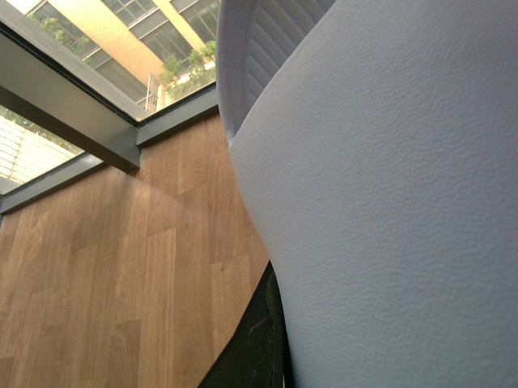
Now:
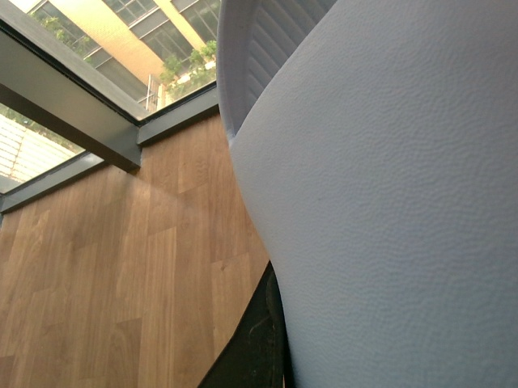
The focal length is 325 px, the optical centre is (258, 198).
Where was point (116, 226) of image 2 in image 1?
[115, 227]
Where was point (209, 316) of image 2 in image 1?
[208, 317]
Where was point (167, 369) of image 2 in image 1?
[166, 371]
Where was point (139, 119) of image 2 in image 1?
[138, 120]
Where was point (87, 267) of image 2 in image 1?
[86, 268]
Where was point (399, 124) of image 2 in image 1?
[396, 128]
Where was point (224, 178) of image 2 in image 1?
[224, 178]
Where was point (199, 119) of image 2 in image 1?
[198, 119]
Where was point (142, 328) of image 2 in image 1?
[142, 329]
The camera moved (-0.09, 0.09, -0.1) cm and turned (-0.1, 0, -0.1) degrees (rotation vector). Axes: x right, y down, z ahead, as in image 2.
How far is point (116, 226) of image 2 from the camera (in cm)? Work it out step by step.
In image 1: (115, 227)
Lens distortion: small
Without the rotation = (115, 227) rotated by (0.1, 0, 0.1) degrees = (115, 226)
Shift in x = 115 - 116 = -1 px, too small to triangulate
Depth ≈ 100.9 cm
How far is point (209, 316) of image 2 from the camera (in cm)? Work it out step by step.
In image 1: (208, 317)
Lens distortion: small
Without the rotation = (208, 317) rotated by (0.1, 0, 0.1) degrees = (208, 316)
Shift in x = 208 - 209 = -1 px, too small to triangulate
Depth ≈ 70.5 cm
